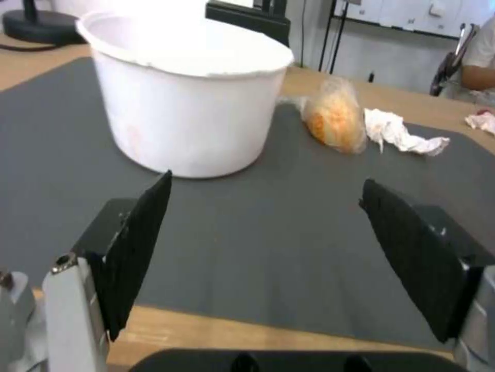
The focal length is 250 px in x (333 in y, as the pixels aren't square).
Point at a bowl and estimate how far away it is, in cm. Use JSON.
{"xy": [191, 94], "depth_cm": 20.1}
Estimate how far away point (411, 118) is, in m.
0.539
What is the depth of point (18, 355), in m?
0.068
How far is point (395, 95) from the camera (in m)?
0.663
